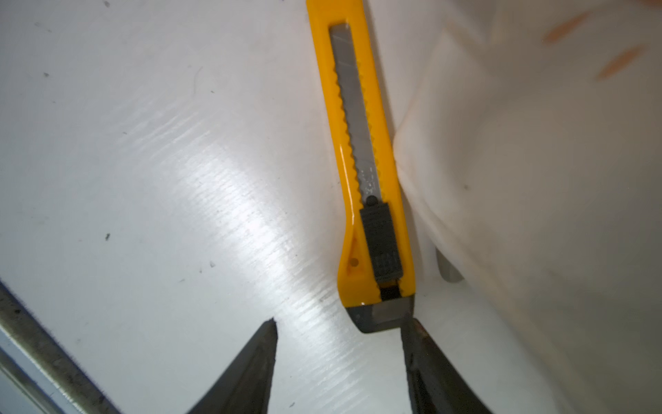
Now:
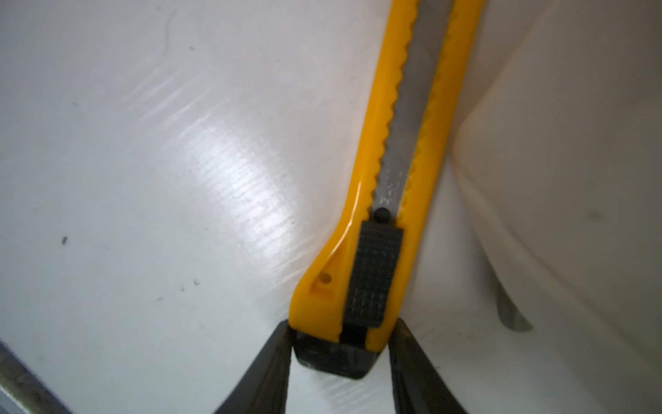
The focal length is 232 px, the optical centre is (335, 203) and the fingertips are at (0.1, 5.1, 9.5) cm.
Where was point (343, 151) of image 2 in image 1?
[320, 159]
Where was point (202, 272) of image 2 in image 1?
[216, 256]
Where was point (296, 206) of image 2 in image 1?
[287, 200]
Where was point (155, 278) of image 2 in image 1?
[179, 263]
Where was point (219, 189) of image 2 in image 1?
[231, 190]
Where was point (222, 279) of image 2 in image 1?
[233, 260]
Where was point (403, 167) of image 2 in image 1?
[370, 164]
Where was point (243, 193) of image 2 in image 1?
[249, 192]
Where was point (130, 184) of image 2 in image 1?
[163, 189]
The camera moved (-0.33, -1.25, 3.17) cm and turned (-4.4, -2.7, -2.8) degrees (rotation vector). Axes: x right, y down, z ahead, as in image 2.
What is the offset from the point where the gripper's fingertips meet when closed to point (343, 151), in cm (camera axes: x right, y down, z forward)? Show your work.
Same point in image 1: (320, 159)
Lens distortion: small
With the camera's turn undone = (320, 159) rotated by (4.4, 2.7, 2.8) degrees = (333, 140)
Shift in y = 140 − 151 = -11 px
Pixels from centre = 140 − 203 = -63 px
Depth = (focal length × move down − pixels from centre × move ahead) / shift = (232 × (-1.25) − (-63) × 3.17) / (-11) = (-290 − (-199.71)) / (-11) = -90.29 / (-11) = 8.2 cm
Right of the camera = (x − centre x) × depth / focal length = (343 − 335) × 8.2 / 232 = 0.3 cm
Down from the camera = (y − centre y) × depth / focal length = (151 − 203) × 8.2 / 232 = -1.8 cm
Offset = (right, down, depth) − fingertips = (0.3, -1.8, 8.2) − (0.1, 5.1, 9.5) = (0.2, -6.9, -1.3) cm
Would closing now pinch that exact spot? no
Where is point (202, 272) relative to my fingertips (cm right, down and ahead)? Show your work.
Same point in image 1: (216, 256)
Lens distortion: small
With the camera's turn undone = (216, 256) rotated by (4.4, 2.7, 2.8) degrees = (229, 231)
Shift in y = 231 − 272 = -41 px
Pixels from centre = 231 − 203 = 28 px
Depth = (focal length × move down − pixels from centre × move ahead) / shift = (232 × (-1.25) − 28 × 3.17) / (-41) = (-290 − 88.76) / (-41) = -378.76 / (-41) = 9.2 cm
Right of the camera = (x − centre x) × depth / focal length = (202 − 335) × 9.2 / 232 = -5.3 cm
Down from the camera = (y − centre y) × depth / focal length = (272 − 203) × 9.2 / 232 = 2.7 cm
Offset = (right, down, depth) − fingertips = (-5.3, 2.7, 9.2) − (0.1, 5.1, 9.5) = (-5.4, -2.4, -0.3) cm
Would closing now pinch that exact spot? no
